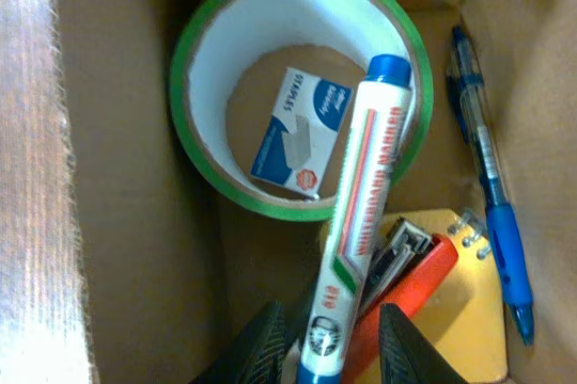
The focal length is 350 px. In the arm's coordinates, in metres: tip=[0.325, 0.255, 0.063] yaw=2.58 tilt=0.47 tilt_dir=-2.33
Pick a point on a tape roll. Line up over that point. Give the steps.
Tape roll: at (236, 30)
Going straight down, the gripper lands at: (328, 307)
Gap right in the image ≈ -0.033 m
Gap up in the image ≈ 0.097 m
Image right, in the arm's axes = (cos(yaw), sin(yaw)) = (cos(2.58), sin(2.58)) = (-0.846, 0.533)
Image up, in the arm's axes = (-sin(yaw), cos(yaw)) = (-0.533, -0.846)
Move = gap right * image right + gap up * image up = -0.033 * (-0.846, 0.533) + 0.097 * (-0.533, -0.846) = (-0.024, -0.100) m
Goal = tip + move = (0.325, 0.255) + (-0.024, -0.100) = (0.301, 0.155) m
Length of the move = sqrt((-0.024)^2 + (-0.100)^2) = 0.103 m
Lined up before the move (within 0.02 m)? 0.103 >= 0.02, so no
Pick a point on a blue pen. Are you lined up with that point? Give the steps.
Blue pen: at (465, 79)
Going straight down, the gripper lands at: (328, 307)
Gap right in the image ≈ 0.068 m
Gap up in the image ≈ 0.090 m
Image right, in the arm's axes = (cos(yaw), sin(yaw)) = (cos(2.58), sin(2.58)) = (-0.846, 0.533)
Image up, in the arm's axes = (-sin(yaw), cos(yaw)) = (-0.533, -0.846)
Move = gap right * image right + gap up * image up = 0.068 * (-0.846, 0.533) + 0.090 * (-0.533, -0.846) = (-0.105, -0.040) m
Goal = tip + move = (0.325, 0.255) + (-0.105, -0.040) = (0.220, 0.215) m
Length of the move = sqrt((-0.105)^2 + (-0.040)^2) = 0.112 m
Lined up (within 0.02 m)? 0.112 >= 0.02, so no
